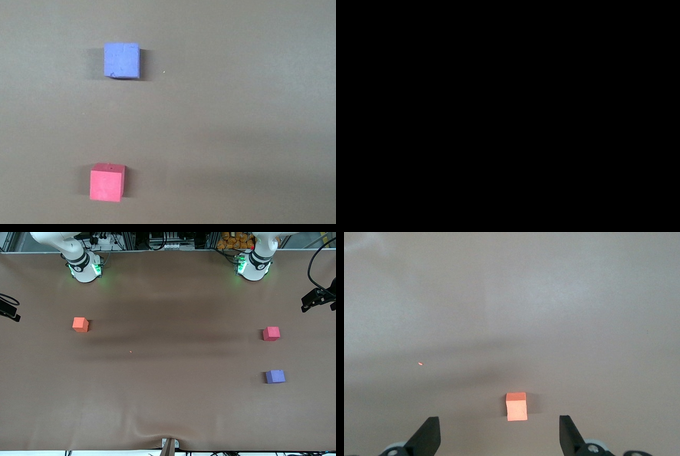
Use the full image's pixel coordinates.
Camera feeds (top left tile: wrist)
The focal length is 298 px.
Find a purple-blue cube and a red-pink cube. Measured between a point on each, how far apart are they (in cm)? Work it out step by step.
Purple-blue cube: at (123, 59), depth: about 53.4 cm
Red-pink cube: at (107, 182), depth: about 57.4 cm
Difference across the image: about 22.8 cm
Depth difference = 57.4 - 53.4 = 4.0 cm
Straight-line distance = sqrt(difference across the image^2 + depth difference^2) = sqrt(22.8^2 + 4.0^2) = 23.1 cm
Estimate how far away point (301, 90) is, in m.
0.587
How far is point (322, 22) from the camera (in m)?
0.564
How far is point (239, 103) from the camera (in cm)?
59.6
